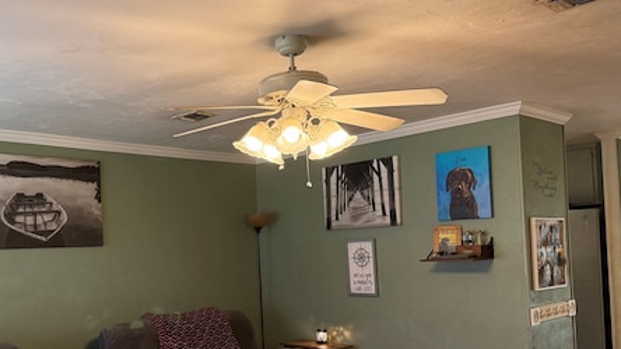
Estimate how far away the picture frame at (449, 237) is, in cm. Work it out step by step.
Endpoints: (447, 224), (447, 254)
True size ≈ 22.0 cm
Size in pixels = 254 − 224 = 30 px
Focal length ≈ 640 px
Depth = focal length × true size ÷ size in pixels = 640 × 22.0 ÷ 30 = 469.3 cm
